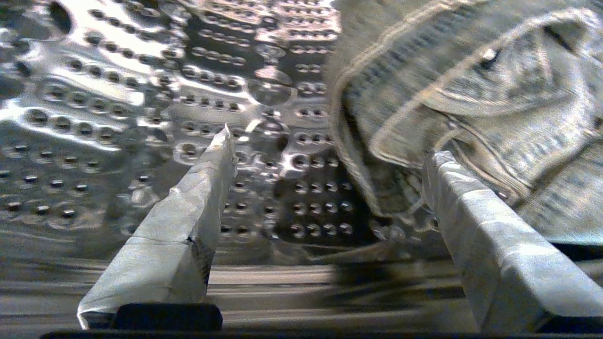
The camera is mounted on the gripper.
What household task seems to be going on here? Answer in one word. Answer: Laundry
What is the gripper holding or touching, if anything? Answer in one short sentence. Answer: The gripper's fingers are open with nothing held between them, though the right finger is close to the denim and may be touching it.
Checking: how far is pixel x=482, y=16 from the drum at x=142, y=94? (in cm) Just the number. Answer: 22.1
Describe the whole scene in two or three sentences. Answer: The view looks into a shiny metal drum covered in small holes, like the inside of a washing machine or dryer. A piece of faded denim clothing lies on the right side of the drum. Two gripper fingers wrapped in silvery-grey material reach in from the bottom of the view.
Depth to pixel x=482, y=16, please. (in cm) Just the number. Answer: 11.0
distance from camera to the drum at x=142, y=94? (in cm) Just the number. Answer: 22.8
